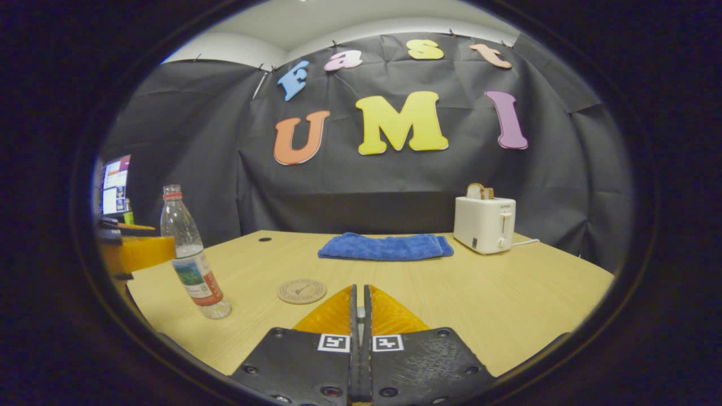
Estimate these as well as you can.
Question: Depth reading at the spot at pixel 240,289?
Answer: 0.299 metres

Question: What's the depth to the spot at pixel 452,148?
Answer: 0.592 metres

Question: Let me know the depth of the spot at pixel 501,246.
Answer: 0.393 metres

